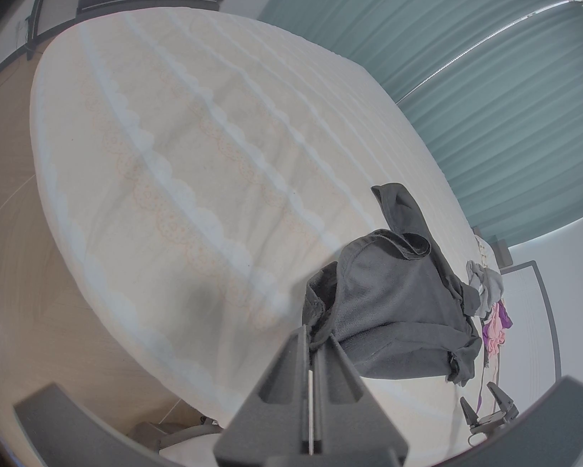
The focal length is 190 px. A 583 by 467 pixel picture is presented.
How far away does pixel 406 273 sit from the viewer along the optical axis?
0.21 m

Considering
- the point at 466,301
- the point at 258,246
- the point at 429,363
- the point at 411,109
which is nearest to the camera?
the point at 258,246

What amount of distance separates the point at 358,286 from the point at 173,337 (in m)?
0.15

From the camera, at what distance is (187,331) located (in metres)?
0.09

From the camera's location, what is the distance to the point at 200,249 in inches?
4.46

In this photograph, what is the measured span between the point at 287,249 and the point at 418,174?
20.93 inches

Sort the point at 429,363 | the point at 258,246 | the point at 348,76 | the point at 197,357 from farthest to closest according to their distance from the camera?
1. the point at 348,76
2. the point at 429,363
3. the point at 258,246
4. the point at 197,357

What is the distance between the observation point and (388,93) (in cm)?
113.0

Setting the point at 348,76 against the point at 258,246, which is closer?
the point at 258,246

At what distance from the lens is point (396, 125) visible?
57.7 cm

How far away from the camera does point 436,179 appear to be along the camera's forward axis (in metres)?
0.67

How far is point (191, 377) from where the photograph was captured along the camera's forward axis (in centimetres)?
8.7

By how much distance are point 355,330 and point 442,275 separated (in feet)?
0.94

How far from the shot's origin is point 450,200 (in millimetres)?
714

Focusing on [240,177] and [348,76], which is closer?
[240,177]

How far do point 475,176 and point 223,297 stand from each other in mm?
1863

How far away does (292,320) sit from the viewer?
127 millimetres

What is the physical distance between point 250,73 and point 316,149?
14.5 centimetres

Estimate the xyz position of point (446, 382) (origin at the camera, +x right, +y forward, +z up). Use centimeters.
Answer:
(27.0, 20.2, -26.9)

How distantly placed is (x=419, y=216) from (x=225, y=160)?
0.30 meters

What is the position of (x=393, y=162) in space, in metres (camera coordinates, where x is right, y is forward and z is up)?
(0.223, 0.360, 0.160)

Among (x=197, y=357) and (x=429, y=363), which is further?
(x=429, y=363)

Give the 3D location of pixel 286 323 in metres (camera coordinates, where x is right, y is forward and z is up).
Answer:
(-0.004, 0.124, -0.064)
